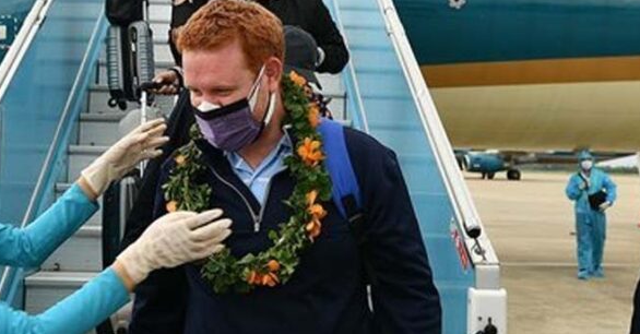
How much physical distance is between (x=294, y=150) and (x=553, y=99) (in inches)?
296

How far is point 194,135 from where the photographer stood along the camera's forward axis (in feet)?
5.96

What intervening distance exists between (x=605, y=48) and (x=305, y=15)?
622 centimetres

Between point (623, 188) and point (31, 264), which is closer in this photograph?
point (31, 264)

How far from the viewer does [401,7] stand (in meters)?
8.52

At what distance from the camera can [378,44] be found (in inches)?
171

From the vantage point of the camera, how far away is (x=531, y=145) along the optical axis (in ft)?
31.8

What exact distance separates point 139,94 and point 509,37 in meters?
5.40

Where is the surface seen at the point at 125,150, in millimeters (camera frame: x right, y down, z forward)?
(-505, -44, 2287)

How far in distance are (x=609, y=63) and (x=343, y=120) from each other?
509 cm

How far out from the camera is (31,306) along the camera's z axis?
3.70m

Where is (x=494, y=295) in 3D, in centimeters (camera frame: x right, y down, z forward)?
(45, 33, 227)

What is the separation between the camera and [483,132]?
9262mm

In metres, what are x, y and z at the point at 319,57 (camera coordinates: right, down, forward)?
(0.00, -0.38, 3.04)

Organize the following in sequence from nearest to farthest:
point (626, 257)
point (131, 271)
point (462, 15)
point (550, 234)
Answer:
point (131, 271), point (462, 15), point (626, 257), point (550, 234)

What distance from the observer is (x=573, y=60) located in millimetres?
8853

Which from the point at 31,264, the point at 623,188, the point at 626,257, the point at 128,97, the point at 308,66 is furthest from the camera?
the point at 623,188

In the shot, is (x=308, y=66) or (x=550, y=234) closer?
(x=308, y=66)

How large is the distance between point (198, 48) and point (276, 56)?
0.54 feet

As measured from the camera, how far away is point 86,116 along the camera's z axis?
4929mm

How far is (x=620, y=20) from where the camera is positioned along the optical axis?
8942 mm

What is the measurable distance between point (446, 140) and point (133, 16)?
6.26ft

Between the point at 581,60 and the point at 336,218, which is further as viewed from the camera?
the point at 581,60
